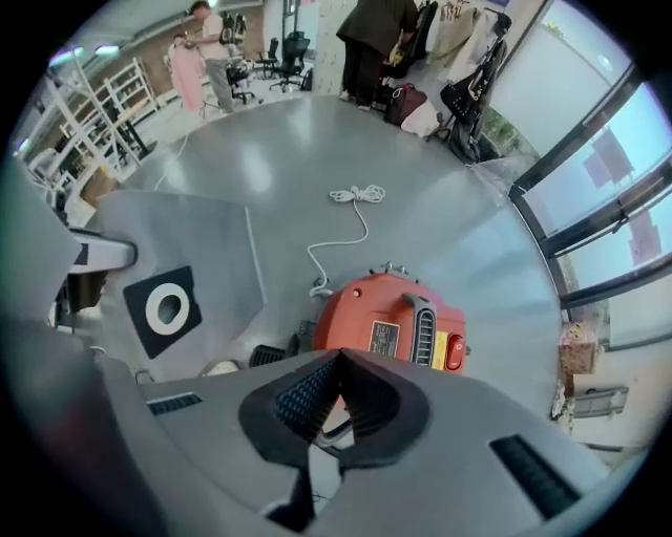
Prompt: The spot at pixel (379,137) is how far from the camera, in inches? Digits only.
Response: 41.8

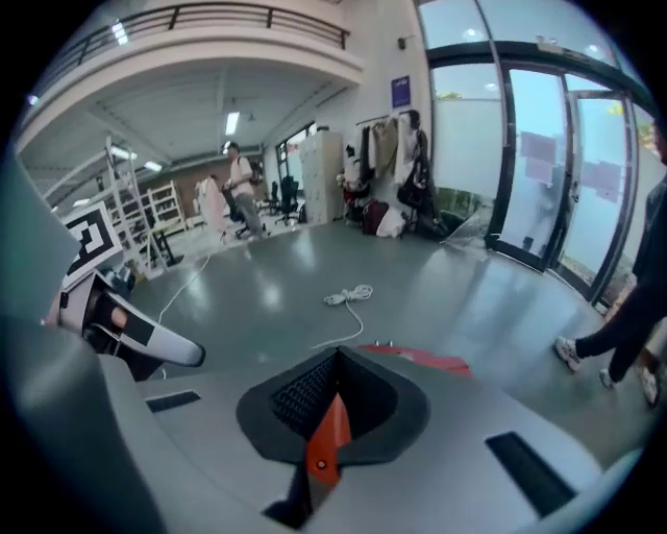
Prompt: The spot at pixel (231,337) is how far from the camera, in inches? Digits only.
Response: 26.6

